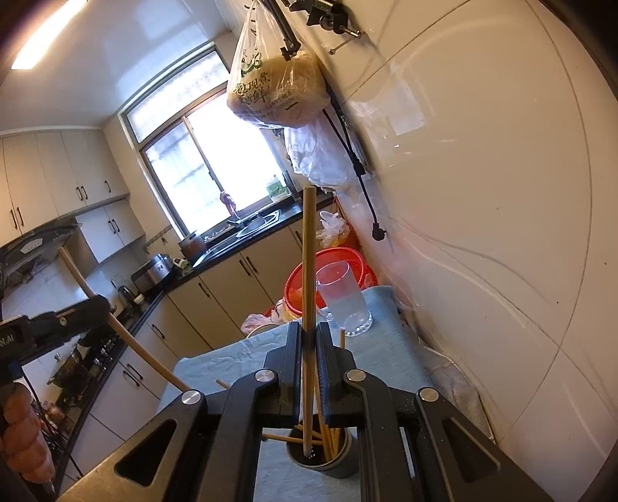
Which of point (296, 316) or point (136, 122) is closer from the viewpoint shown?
point (296, 316)

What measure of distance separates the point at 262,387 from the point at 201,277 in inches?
65.84

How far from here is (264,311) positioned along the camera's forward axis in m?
1.730

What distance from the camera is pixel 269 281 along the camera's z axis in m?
1.624

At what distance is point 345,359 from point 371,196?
603 millimetres

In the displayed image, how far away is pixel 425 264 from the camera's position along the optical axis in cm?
45.9

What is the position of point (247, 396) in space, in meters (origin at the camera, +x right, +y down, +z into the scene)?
(-0.018, 0.042, 0.067)

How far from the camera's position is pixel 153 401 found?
1.023 meters

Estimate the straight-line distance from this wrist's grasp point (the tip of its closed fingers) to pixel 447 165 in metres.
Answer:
0.249

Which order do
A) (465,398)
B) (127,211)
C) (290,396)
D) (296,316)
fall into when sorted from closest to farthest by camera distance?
(290,396), (465,398), (296,316), (127,211)

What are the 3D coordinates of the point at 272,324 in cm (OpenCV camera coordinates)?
(-14.0, 24.7, 101.0)

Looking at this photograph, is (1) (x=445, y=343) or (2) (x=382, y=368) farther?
(1) (x=445, y=343)

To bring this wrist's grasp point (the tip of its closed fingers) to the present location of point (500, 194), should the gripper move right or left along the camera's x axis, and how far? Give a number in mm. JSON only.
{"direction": "right", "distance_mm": 183}

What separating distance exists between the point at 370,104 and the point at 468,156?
212 millimetres

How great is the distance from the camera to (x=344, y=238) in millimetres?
1286

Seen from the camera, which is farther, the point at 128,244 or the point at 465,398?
the point at 128,244

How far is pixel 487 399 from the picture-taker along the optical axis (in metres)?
0.310

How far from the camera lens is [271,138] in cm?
172.0

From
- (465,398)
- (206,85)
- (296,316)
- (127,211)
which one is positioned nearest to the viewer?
(465,398)

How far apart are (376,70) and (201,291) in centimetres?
169.7

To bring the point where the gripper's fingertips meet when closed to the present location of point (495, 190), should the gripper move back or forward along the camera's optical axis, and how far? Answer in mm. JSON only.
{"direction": "forward", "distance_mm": 34}

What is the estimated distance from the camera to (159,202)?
1.833m

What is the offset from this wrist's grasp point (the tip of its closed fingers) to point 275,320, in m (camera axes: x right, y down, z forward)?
(-0.124, 0.195, 0.881)

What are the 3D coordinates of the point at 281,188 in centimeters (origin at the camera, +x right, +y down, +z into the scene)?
(-18.9, -66.2, 191.2)

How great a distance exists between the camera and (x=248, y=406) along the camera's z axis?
2.49 inches

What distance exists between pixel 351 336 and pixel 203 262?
1.407m

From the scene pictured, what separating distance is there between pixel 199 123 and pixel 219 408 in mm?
2290
